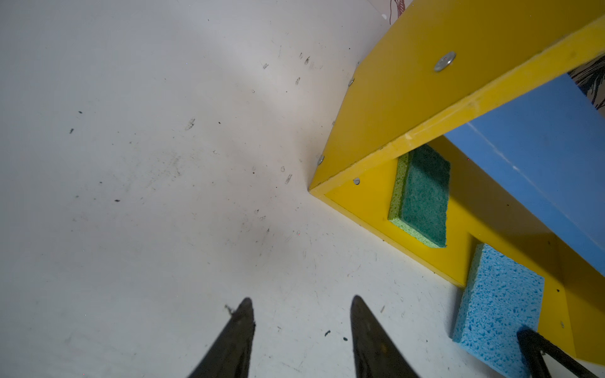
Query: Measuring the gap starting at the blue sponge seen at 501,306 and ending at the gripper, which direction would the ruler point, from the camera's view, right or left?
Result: Left
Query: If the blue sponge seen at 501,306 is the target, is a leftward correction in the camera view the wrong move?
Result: Yes
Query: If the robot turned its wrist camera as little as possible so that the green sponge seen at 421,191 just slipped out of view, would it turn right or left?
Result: Left
